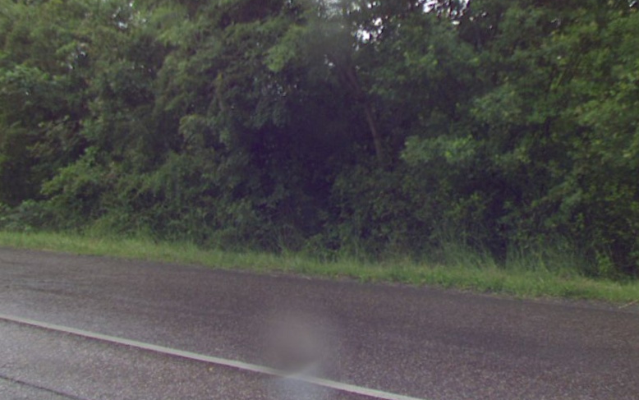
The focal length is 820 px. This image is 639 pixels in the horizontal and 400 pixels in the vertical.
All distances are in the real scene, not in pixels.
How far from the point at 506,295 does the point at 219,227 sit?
718cm

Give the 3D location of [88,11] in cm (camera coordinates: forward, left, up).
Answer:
(1765, 512, 404)

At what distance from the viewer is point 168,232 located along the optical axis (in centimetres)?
1506

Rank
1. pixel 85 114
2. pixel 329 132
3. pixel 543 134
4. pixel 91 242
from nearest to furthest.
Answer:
pixel 543 134 → pixel 329 132 → pixel 91 242 → pixel 85 114

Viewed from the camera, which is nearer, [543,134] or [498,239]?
[543,134]

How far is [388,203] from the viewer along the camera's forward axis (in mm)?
12033

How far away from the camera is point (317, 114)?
13464 millimetres

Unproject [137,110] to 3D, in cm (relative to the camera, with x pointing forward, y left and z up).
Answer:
(1651, 373, 178)

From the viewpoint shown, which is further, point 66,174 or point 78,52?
point 78,52

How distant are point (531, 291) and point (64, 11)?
45.9 feet

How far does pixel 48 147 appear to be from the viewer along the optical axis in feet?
57.4

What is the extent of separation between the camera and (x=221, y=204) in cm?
1434

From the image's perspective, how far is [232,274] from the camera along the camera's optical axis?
11.5 metres

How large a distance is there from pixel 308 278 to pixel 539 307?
307 centimetres

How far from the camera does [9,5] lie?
817 inches

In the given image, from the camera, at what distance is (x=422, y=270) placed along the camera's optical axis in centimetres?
1063

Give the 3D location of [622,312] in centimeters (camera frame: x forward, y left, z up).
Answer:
(868, -309, -111)

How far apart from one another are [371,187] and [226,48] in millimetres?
3574

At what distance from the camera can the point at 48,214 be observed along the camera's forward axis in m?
18.0

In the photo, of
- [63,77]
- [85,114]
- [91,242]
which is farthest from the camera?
[85,114]

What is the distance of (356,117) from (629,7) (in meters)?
4.81

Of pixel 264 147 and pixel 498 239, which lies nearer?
pixel 498 239

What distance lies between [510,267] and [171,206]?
7327 mm
